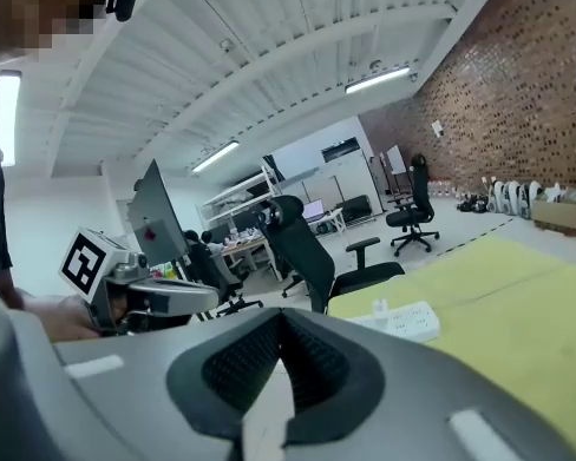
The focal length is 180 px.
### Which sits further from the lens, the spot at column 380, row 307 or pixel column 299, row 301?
Pixel column 299, row 301.

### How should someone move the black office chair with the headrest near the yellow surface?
Roll it gently by its backrest.

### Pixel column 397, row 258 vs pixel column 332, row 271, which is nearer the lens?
Pixel column 332, row 271.

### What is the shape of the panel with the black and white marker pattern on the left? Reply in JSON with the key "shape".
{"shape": "square"}

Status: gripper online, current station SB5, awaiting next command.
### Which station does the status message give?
The current station is SB5.

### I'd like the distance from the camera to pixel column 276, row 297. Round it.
2.3 m.

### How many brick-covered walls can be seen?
One brick wall.

